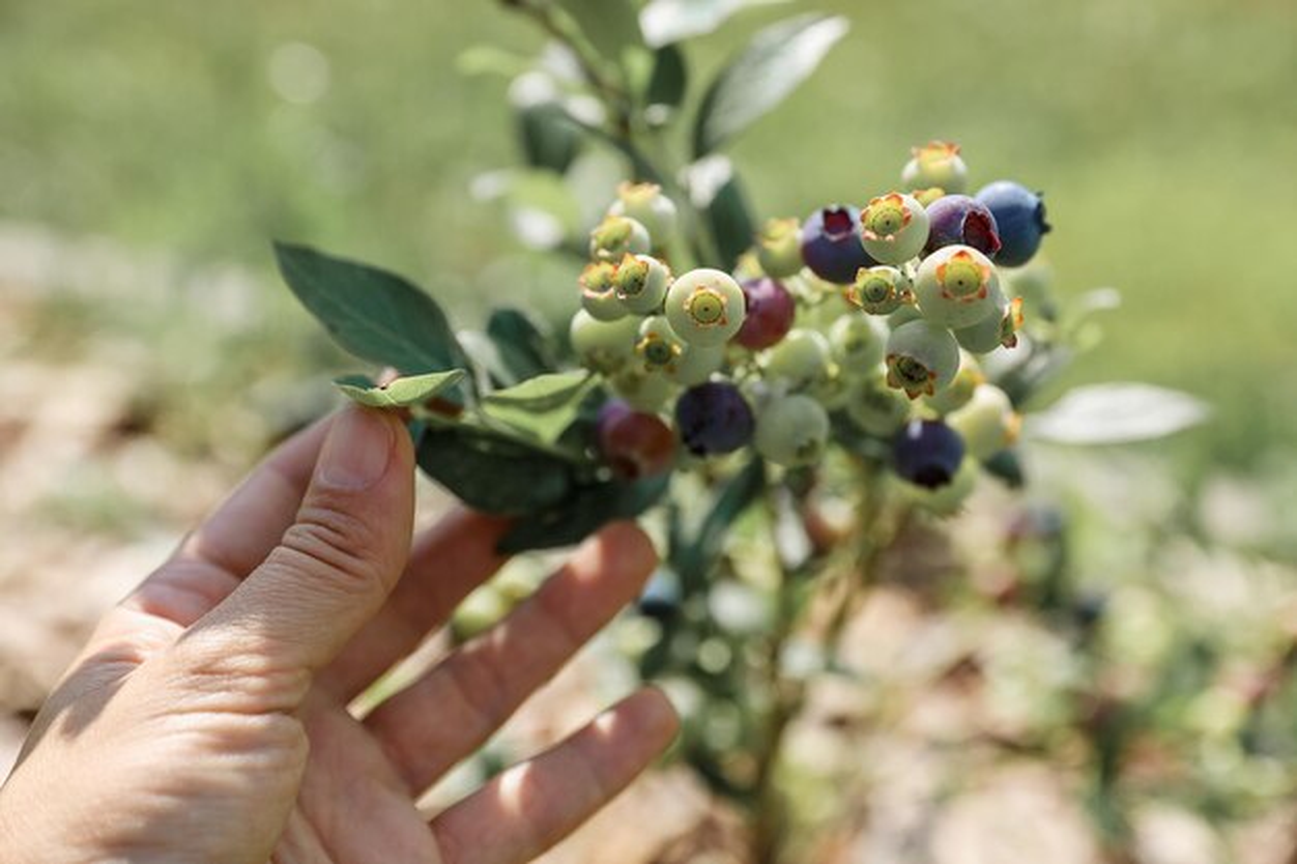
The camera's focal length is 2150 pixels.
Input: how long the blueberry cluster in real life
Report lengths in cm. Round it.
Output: 7
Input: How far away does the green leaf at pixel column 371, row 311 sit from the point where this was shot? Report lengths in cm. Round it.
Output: 37
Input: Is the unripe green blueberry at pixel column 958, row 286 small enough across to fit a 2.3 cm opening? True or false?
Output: True.
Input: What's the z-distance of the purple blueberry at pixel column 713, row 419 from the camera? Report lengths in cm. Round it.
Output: 35
